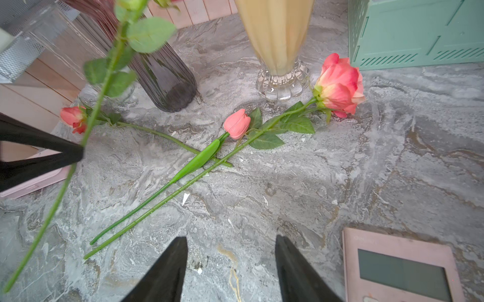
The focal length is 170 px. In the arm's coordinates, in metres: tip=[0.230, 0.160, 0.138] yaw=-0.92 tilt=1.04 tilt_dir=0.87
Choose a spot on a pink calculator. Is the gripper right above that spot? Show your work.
Pink calculator: pixel (400, 267)
Where the gripper would land: (271, 251)
Offset right in the picture: about 0.116 m
Offset up in the picture: about -0.011 m
Picture right, in the arm's axes = (cos(yaw), sin(yaw)) = (cos(-0.92), sin(-0.92)) = (0.606, -0.796)
Picture up, in the arm's axes = (-sin(yaw), cos(yaw)) = (0.796, 0.606)
Move = offset right * picture right + offset up * picture up = 0.116 * (0.606, -0.796) + (-0.011) * (0.796, 0.606) = (0.062, -0.099) m
Goal = tip + move = (0.230, 0.160) + (0.062, -0.099) = (0.292, 0.061) m
Distance to move = sqrt(0.062^2 + (-0.099)^2) = 0.117 m
Lined up (within 0.02 m)? 0.117 >= 0.02, so no
